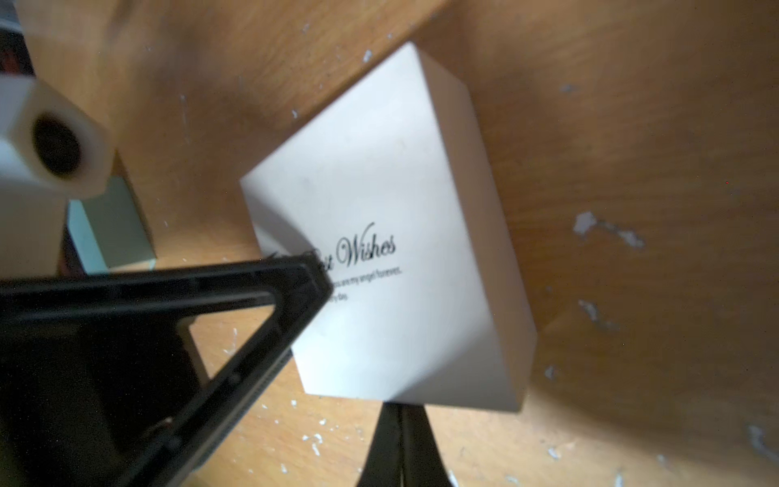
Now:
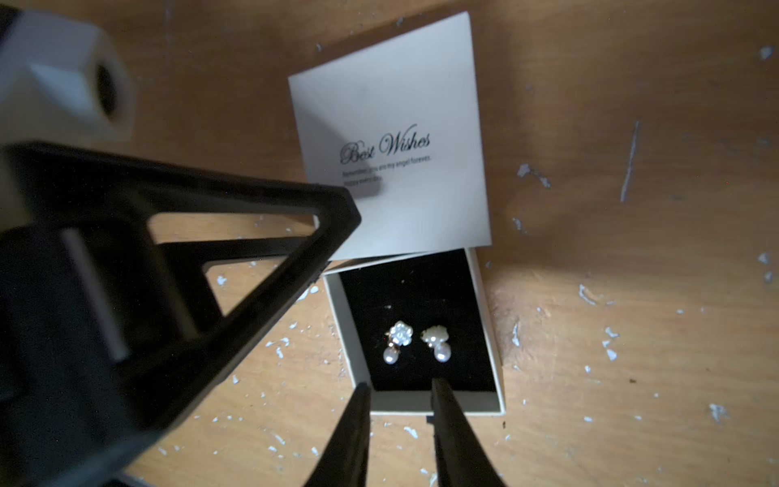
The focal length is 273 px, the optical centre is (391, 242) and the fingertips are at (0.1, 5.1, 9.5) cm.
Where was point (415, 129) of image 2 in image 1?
[374, 230]
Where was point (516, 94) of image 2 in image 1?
[547, 104]
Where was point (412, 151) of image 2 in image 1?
[376, 261]
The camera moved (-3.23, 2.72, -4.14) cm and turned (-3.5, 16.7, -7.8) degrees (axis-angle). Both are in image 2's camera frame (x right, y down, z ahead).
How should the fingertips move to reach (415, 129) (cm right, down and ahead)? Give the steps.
Same point in image 1: (374, 230)
Lens distortion: small
With the camera's turn undone = (374, 230) rotated by (3.5, -16.7, 7.8) degrees = (293, 204)
Disparity in x = 293 - 415 = -122 px
Pixels from centre = 293 - 391 = -98 px
Depth = (focal length × move right - pixels from centre × move ahead) / disparity = (273 × (-3.23) - (-98) × (-4.14)) / (-122) = (-881.79 - 405.72) / (-122) = -1287.51 / (-122) = 10.6 cm
Right of the camera ≈ 0.9 cm
Down from the camera ≈ -4.1 cm
From the fingertips = (right, down, depth) - fingertips = (0.9, -4.1, 10.6) - (0.1, 5.1, 9.5) = (0.8, -9.2, 1.1) cm
Is that point where the fingertips would close? no
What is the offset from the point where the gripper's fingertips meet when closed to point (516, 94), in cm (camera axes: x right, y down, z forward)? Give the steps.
Same point in image 1: (547, 104)
Lens distortion: small
With the camera's turn undone = (547, 104) rotated by (3.5, -16.7, 7.8) degrees = (473, 116)
Disparity in x = 473 - 516 = -43 px
Pixels from centre = 473 - 391 = 82 px
Depth = (focal length × move right - pixels from centre × move ahead) / disparity = (273 × (-3.23) - 82 × (-4.14)) / (-43) = (-881.79 - (-339.48)) / (-43) = -542.31 / (-43) = 12.6 cm
Right of the camera ≈ 5.8 cm
Down from the camera ≈ -6.3 cm
From the fingertips = (right, down, depth) - fingertips = (5.8, -6.3, 12.6) - (0.1, 5.1, 9.5) = (5.7, -11.4, 3.1) cm
Is that point where the fingertips would close? no
